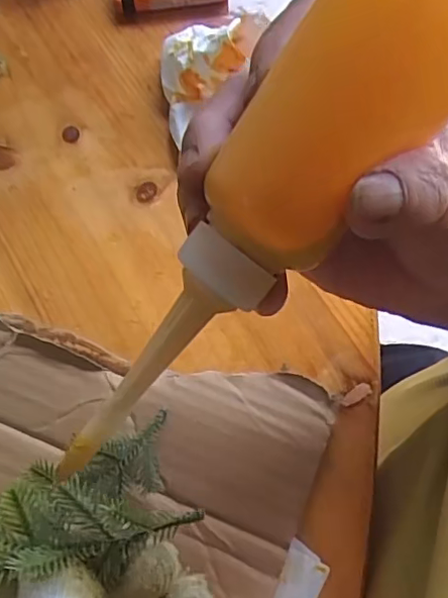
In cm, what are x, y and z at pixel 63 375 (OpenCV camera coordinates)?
(-8.5, 4.1, 29.6)

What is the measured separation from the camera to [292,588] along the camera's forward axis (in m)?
0.26

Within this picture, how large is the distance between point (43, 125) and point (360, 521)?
31.6cm

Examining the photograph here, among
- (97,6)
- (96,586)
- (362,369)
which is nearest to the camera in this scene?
(96,586)

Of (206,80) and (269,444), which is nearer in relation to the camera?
(269,444)

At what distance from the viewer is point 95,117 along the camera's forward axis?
0.38 metres

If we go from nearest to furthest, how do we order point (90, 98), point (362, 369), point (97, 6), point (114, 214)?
point (362, 369)
point (114, 214)
point (90, 98)
point (97, 6)

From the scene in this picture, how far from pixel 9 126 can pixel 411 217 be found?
316 mm

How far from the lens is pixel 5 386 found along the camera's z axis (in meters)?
0.30

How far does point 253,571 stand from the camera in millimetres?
264

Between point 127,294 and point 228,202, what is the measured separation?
0.598ft

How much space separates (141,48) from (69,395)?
0.848 ft

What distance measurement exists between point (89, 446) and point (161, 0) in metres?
0.35

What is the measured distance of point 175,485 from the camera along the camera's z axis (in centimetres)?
27.7

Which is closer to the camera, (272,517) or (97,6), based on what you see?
(272,517)

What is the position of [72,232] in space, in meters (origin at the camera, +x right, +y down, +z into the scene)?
(-0.095, -0.041, 0.350)

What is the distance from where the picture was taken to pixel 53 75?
15.89 inches

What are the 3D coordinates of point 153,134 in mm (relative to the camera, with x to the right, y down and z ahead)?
(-46, -108, 374)

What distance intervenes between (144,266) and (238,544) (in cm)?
16.3

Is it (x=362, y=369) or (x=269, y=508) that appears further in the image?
(x=362, y=369)

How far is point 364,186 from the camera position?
0.14m

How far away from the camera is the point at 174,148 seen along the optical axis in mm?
367

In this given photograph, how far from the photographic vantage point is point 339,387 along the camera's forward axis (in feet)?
1.00
